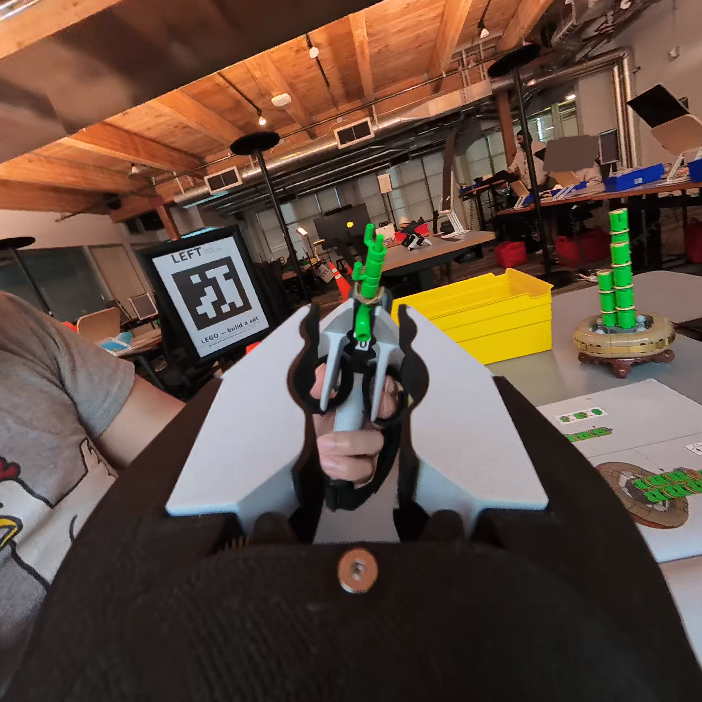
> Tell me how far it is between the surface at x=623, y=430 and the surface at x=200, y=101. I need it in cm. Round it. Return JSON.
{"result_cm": 598}
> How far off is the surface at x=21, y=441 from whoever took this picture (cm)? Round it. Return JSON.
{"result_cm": 30}
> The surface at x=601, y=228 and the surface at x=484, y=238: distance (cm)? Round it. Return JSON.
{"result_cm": 273}
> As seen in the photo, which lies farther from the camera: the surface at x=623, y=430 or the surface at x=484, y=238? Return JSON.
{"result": "surface at x=484, y=238"}
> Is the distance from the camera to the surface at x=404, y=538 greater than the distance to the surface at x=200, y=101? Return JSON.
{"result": false}
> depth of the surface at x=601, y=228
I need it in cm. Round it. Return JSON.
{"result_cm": 339}
